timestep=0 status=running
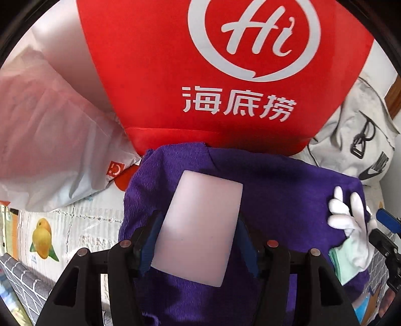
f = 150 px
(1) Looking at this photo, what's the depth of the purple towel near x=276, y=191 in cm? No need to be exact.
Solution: 17 cm
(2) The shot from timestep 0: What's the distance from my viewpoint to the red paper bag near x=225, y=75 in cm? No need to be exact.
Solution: 9 cm
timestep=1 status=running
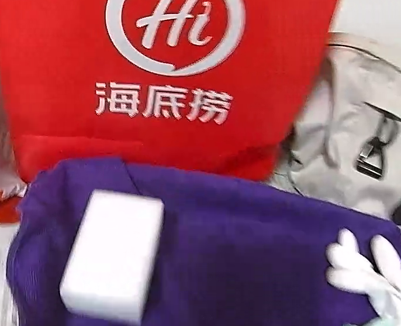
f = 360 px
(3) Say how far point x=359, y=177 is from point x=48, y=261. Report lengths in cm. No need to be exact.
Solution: 28 cm
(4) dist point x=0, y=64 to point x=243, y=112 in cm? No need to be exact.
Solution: 18 cm
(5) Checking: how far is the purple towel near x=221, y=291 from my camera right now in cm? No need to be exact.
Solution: 25 cm
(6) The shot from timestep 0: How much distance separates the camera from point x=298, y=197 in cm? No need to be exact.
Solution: 17 cm
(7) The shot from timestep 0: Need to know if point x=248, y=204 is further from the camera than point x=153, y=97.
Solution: yes
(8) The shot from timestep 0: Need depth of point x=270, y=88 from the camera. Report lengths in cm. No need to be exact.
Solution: 9 cm
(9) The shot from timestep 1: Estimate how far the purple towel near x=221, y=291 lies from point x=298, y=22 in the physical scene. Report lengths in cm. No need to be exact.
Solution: 20 cm
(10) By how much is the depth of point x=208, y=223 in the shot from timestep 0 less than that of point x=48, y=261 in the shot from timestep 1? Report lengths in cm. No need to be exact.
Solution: 9 cm
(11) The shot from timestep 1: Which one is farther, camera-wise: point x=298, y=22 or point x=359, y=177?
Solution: point x=359, y=177
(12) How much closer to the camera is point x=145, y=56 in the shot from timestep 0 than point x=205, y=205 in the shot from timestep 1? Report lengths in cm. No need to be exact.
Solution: 22 cm
